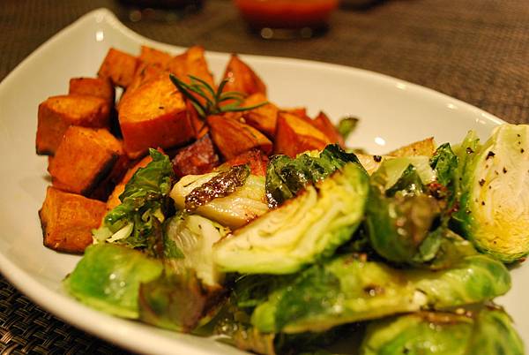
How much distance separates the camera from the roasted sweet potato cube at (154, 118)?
It's 24.3 cm away.

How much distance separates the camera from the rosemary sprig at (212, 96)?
It's 27.0 cm away.

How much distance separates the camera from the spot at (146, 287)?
It's 19.2 cm away.

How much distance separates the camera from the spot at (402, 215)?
It's 18.6 cm away.

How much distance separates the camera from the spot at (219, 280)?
It's 19.7 cm away.

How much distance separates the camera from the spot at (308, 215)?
It's 18.8 cm away.

